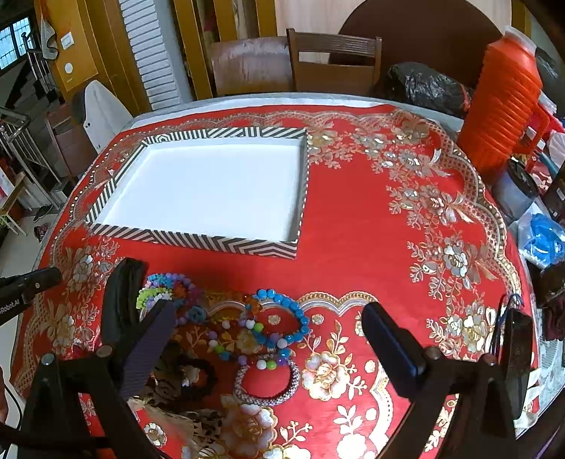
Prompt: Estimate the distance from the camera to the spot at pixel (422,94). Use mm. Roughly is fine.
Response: 600

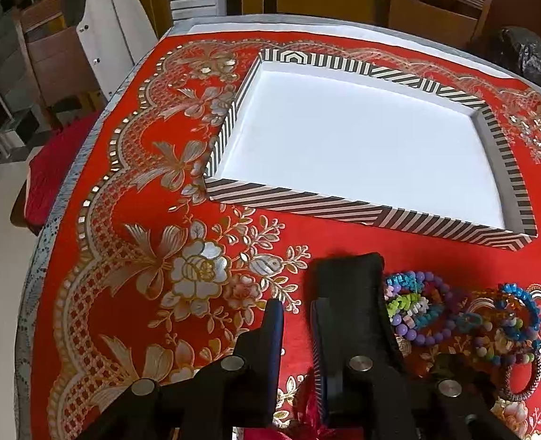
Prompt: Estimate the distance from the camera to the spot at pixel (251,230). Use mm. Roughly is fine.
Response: 246

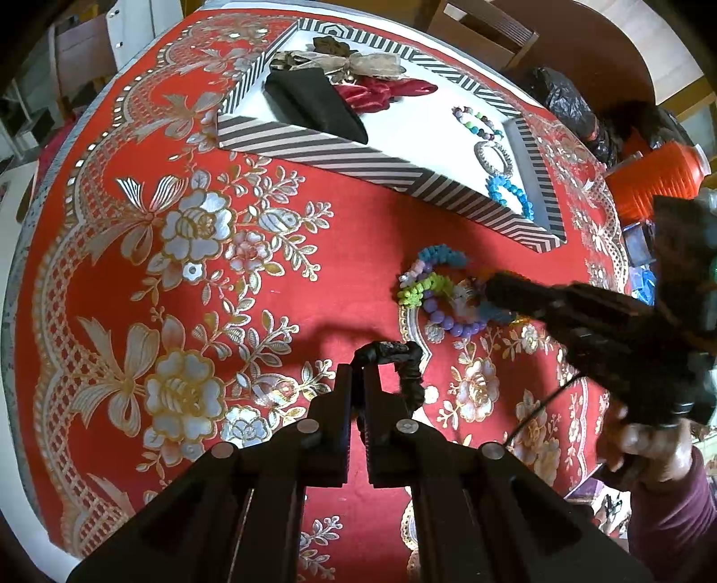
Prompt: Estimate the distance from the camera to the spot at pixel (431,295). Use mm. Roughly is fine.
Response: 182

